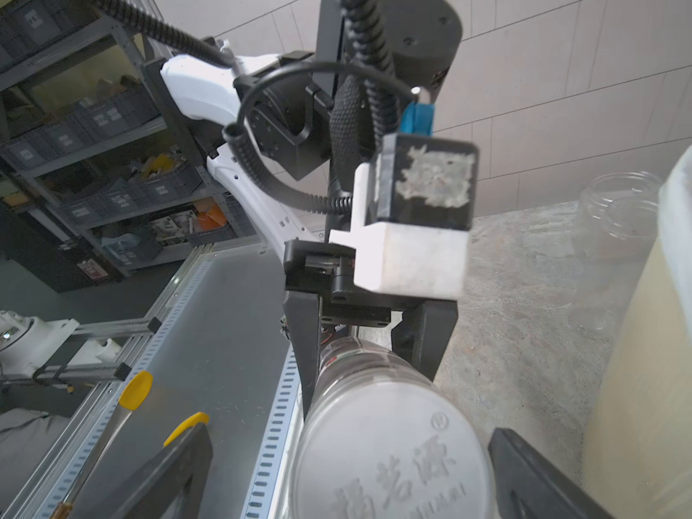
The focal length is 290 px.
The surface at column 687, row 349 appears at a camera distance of 5.6 in.
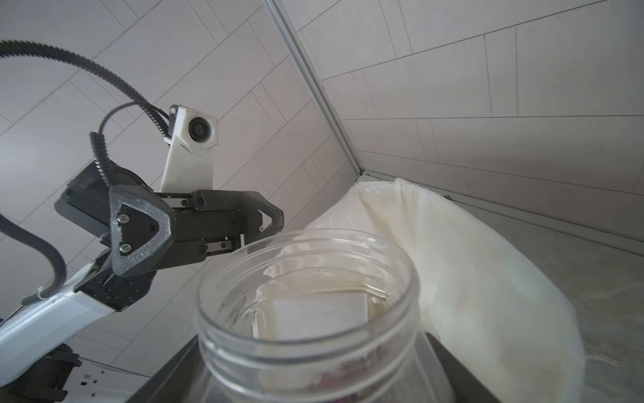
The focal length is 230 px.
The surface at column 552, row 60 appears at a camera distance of 11.4 in.
